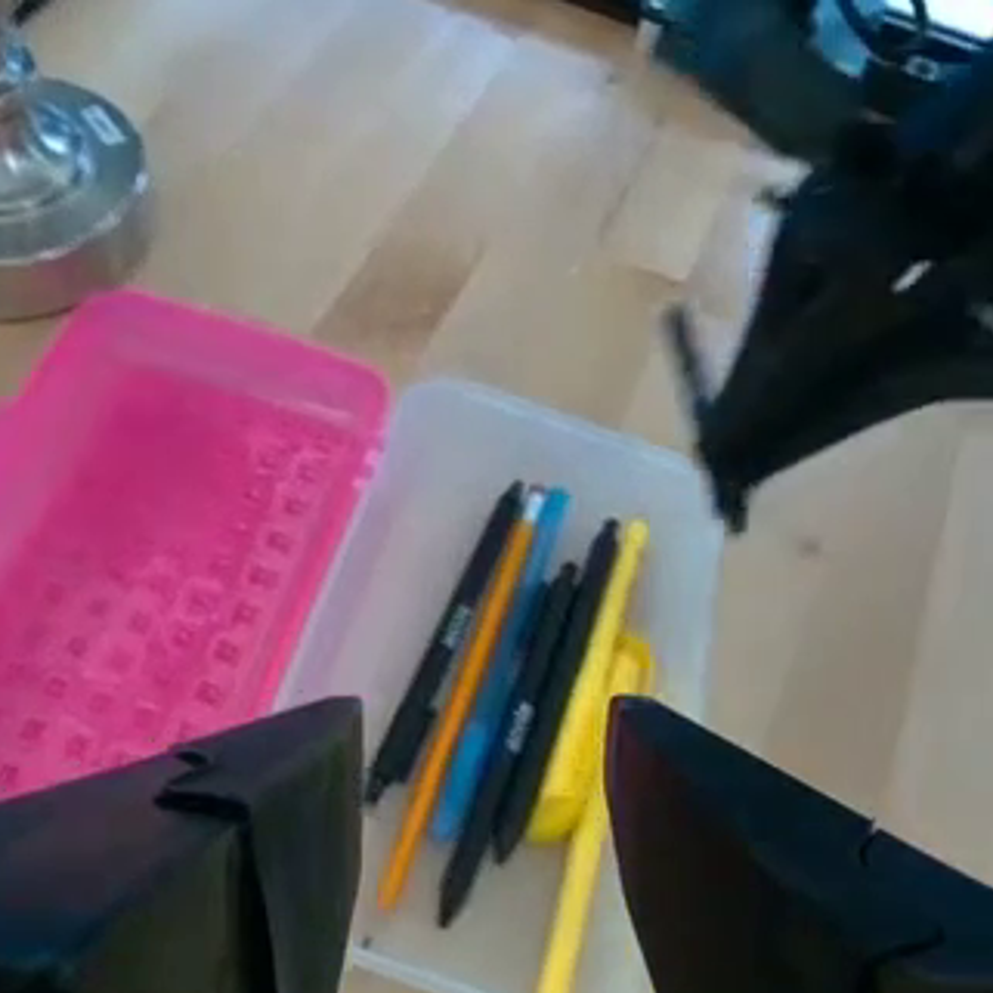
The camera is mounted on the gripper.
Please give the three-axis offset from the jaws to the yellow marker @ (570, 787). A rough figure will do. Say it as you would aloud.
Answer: Right: two inches / down: five inches / forward: eight inches.
